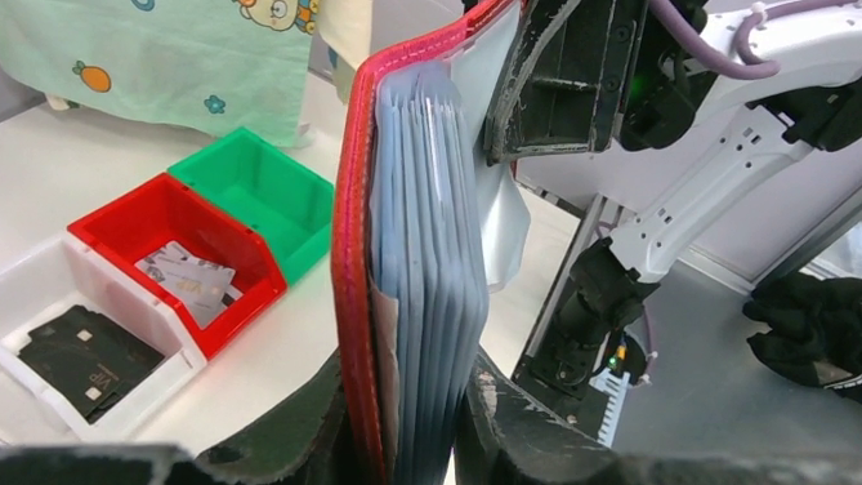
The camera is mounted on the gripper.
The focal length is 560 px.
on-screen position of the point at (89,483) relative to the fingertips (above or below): below
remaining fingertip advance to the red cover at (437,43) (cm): 3.2
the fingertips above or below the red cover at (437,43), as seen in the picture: below
